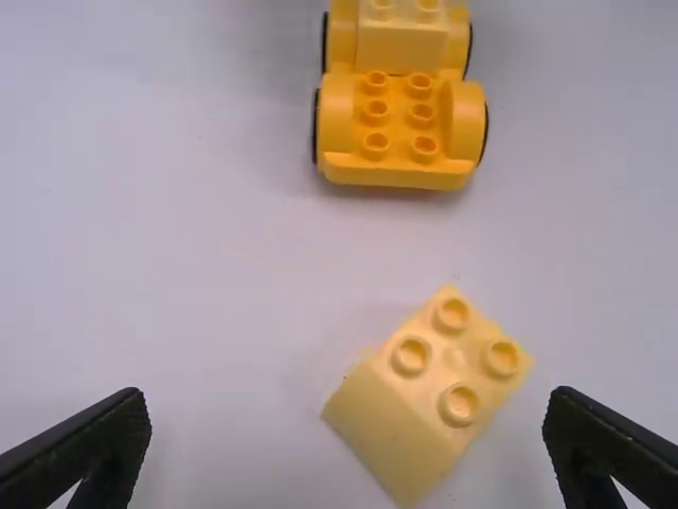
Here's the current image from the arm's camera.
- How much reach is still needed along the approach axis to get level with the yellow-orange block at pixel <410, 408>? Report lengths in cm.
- 0.5cm
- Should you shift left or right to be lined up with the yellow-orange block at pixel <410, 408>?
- Right
